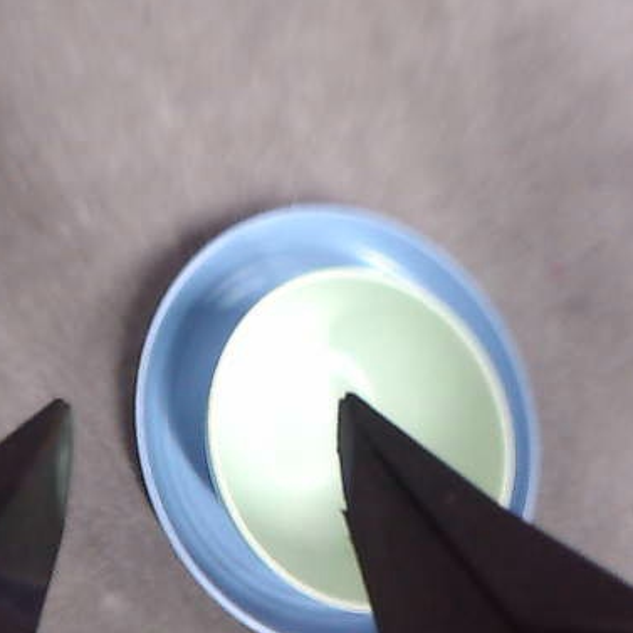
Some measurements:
Is the gripper more to the left than the bowl at (287,387) is? Reply YES or NO. YES
Estimate the distance between the camera and the bowl at (287,387). Reply in plain English. The bowl at (287,387) appears at a camera distance of 37.3 cm.
